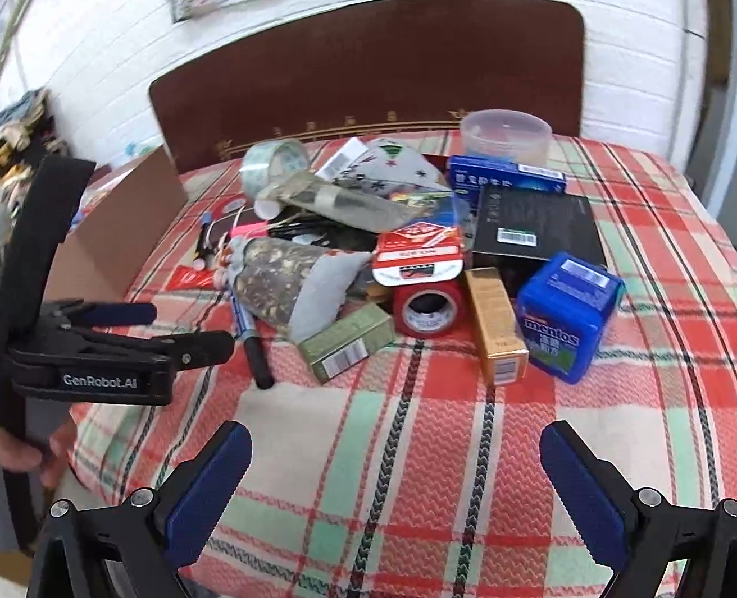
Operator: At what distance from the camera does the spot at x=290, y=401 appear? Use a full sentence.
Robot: The spot at x=290, y=401 is at a depth of 21.3 cm.
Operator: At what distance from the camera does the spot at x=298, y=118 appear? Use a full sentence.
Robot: The spot at x=298, y=118 is at a depth of 56.7 cm.
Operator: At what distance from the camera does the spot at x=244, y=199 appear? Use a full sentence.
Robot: The spot at x=244, y=199 is at a depth of 43.7 cm.
